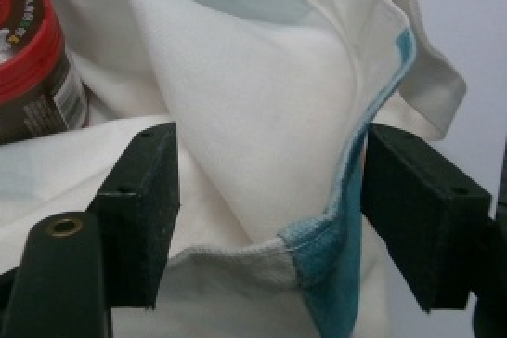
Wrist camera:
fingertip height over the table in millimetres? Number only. 89
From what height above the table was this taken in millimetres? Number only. 186
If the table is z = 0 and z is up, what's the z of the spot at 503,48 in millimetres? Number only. 0
